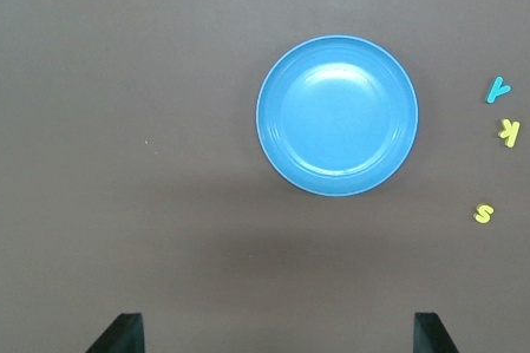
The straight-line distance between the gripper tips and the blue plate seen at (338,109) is 42.9cm.
